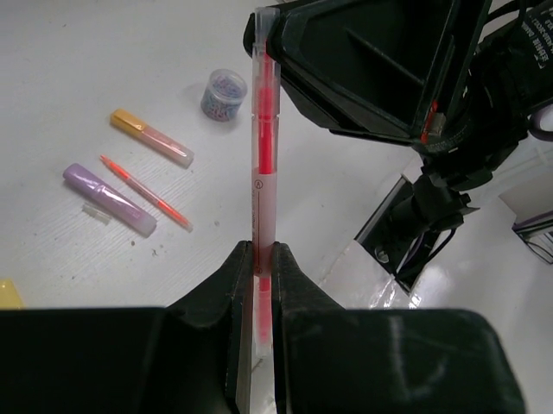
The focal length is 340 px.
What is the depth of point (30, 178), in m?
0.381
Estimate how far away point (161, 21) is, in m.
0.559
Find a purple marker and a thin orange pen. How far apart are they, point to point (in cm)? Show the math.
Purple marker: pixel (78, 176), depth ~ 38.9 cm
Thin orange pen: pixel (131, 181), depth ~ 42.8 cm
Gap in the image plane ~ 4.6 cm
Depth gap = 42.8 - 38.9 = 3.9 cm
Distance = sqrt(gap in the image plane**2 + depth gap**2) = sqrt(4.6**2 + 3.9**2) = 6.0 cm
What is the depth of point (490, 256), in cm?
67.2
